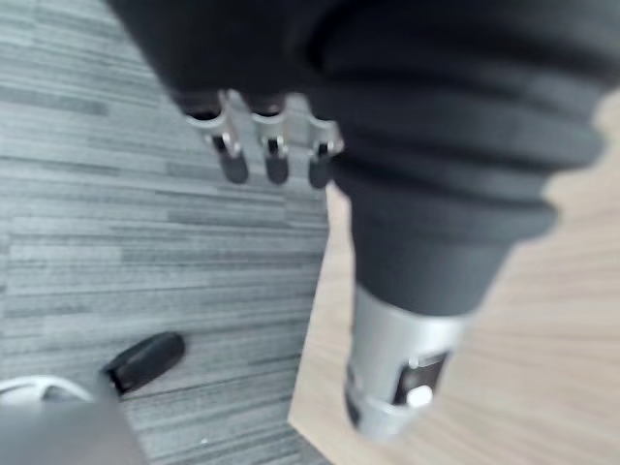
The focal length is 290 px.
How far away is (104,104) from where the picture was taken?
0.57 metres

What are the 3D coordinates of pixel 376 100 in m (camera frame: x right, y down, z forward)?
(0.009, -0.022, 0.046)

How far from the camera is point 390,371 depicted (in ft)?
0.25

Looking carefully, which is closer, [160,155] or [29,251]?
[29,251]

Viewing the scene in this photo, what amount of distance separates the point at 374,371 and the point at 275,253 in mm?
599

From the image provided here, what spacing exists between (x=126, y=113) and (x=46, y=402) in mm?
562

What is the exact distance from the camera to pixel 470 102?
0.132ft

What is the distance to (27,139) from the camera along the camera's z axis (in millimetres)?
506

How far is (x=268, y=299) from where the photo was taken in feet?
2.10

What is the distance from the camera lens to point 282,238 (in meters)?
0.68

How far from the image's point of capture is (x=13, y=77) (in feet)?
1.68

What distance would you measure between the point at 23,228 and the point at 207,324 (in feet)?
1.11

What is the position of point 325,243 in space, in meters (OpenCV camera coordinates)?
(0.019, 0.011, 0.730)

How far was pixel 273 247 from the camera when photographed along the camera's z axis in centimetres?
66.7

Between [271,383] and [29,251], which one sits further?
[271,383]

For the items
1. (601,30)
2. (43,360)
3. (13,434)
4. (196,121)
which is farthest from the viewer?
(43,360)

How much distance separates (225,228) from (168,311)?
0.20m

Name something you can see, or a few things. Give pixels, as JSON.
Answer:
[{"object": "wood panel", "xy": [542, 368]}]
